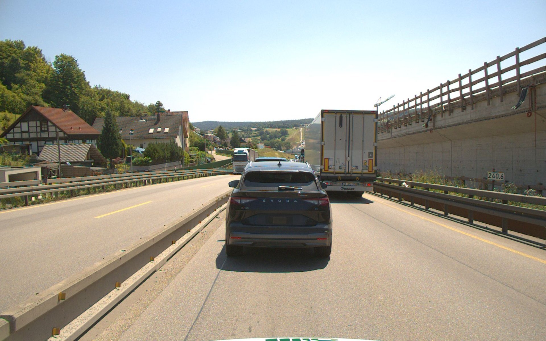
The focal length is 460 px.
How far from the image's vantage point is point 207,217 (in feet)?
41.5

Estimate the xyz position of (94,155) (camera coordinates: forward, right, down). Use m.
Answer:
(63.52, -25.34, -1.59)

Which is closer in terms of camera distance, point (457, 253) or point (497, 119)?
point (457, 253)

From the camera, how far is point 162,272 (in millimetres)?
6790

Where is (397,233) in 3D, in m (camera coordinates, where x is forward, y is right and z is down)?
(10.78, 2.82, 1.46)

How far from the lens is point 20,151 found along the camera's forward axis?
195 feet

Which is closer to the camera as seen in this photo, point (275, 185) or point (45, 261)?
point (275, 185)

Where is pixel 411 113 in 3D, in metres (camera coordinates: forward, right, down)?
(29.98, 8.79, -3.40)

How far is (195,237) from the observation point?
1007 centimetres

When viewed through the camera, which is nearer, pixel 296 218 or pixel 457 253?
pixel 296 218

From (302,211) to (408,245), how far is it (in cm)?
334

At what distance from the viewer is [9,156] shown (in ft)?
193

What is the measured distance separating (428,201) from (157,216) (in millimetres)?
10056

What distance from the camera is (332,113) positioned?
20525 millimetres

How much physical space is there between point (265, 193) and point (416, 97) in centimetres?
2415

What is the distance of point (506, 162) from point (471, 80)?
12.3ft

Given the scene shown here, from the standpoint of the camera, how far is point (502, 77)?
17930 millimetres

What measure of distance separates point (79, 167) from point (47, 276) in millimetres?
46403

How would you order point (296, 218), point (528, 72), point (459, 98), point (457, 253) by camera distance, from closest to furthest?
point (296, 218) < point (457, 253) < point (528, 72) < point (459, 98)

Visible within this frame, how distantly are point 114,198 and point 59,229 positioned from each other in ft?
34.4

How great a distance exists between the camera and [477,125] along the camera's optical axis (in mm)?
21083

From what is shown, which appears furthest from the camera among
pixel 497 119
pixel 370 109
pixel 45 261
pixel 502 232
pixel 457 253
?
pixel 370 109

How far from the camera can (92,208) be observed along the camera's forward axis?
16826mm
